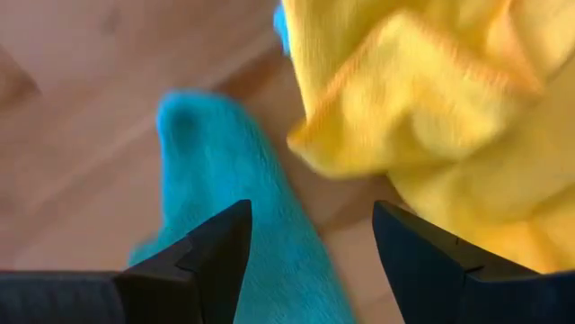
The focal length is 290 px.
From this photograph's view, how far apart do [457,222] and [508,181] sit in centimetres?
3.3

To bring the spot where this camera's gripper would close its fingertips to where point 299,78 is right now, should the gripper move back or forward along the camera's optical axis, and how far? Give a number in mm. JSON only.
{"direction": "forward", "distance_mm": 24}

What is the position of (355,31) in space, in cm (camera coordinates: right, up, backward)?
(2.7, 5.6, -12.1)

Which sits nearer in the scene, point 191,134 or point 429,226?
point 429,226

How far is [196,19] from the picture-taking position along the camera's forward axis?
142mm

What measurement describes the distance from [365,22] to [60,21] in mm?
141

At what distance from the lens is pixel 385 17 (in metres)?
0.121

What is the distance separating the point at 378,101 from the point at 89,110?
144 millimetres

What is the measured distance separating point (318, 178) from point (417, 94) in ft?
0.249

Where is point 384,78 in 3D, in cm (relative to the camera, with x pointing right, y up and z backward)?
(4.0, 3.6, -12.2)

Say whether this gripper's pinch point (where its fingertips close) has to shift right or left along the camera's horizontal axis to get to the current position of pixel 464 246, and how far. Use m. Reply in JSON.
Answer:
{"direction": "right", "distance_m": 0.033}

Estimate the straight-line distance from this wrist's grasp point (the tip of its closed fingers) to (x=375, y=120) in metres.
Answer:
0.050

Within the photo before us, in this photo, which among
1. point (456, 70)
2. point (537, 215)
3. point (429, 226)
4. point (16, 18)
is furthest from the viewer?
point (537, 215)

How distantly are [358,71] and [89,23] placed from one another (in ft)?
0.424

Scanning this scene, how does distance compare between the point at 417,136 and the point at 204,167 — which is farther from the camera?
the point at 204,167

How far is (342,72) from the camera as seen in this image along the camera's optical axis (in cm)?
12.6

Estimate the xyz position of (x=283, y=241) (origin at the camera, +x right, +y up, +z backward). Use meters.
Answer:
(-0.004, -0.044, -0.166)

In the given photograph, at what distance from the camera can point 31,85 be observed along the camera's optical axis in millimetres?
144

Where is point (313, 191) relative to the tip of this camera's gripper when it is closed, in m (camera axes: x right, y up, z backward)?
(0.004, 0.003, -0.068)

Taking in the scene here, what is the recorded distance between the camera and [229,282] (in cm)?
7.9

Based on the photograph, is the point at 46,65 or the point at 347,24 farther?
the point at 46,65

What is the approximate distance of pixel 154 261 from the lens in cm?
6.2

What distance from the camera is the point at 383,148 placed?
130 mm

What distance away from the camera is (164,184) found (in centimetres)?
16.0

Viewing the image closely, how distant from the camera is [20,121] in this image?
148 millimetres

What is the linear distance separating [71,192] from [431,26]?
0.657 feet

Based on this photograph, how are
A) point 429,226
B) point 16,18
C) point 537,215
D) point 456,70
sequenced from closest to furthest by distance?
point 429,226 → point 456,70 → point 16,18 → point 537,215
